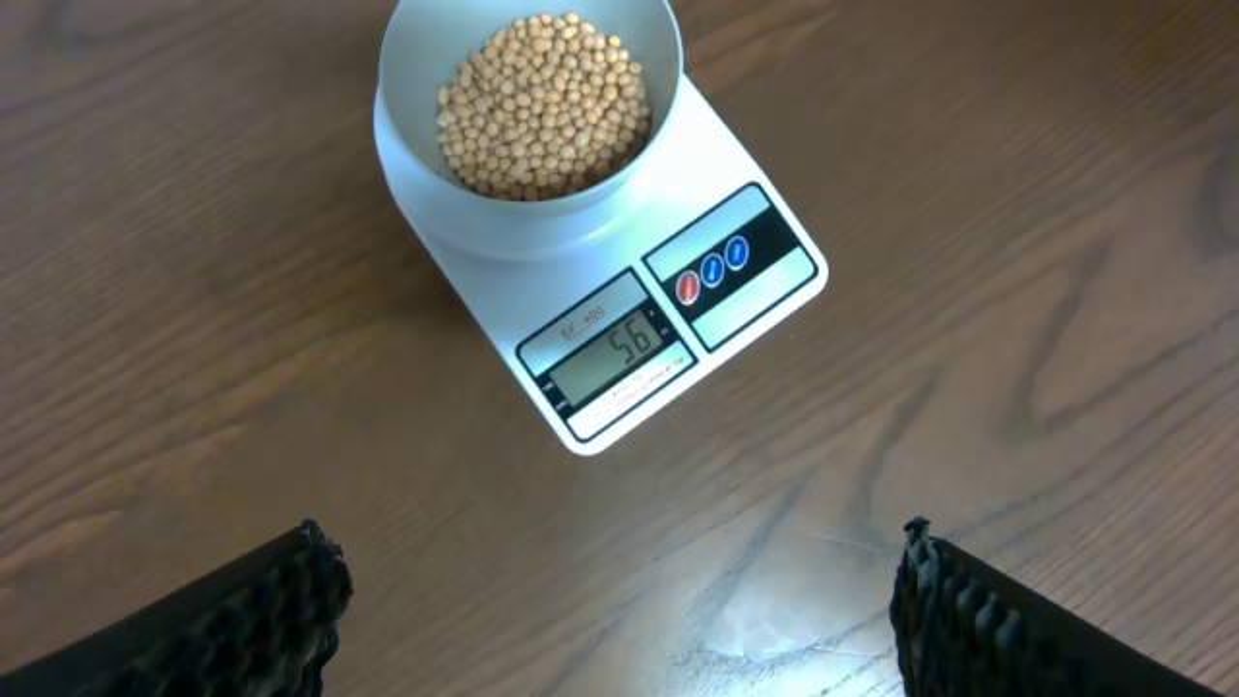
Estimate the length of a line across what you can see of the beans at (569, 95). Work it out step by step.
Real size ≈ 9.6 cm
Opposite edges: (440, 148), (641, 67)
Apparent size = sqrt((641 - 440)^2 + (148 - 67)^2) = 217 px
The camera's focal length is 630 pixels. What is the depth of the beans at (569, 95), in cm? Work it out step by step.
Distance = focal length * real size / apparent size = 630 * 9.6 / 217 = 27.9 cm
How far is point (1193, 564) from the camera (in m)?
0.292
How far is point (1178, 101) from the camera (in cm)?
32.7
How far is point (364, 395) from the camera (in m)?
0.310
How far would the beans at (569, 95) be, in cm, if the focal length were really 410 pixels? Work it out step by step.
Distance = focal length * real size / apparent size = 410 * 9.6 / 217 = 18.1 cm
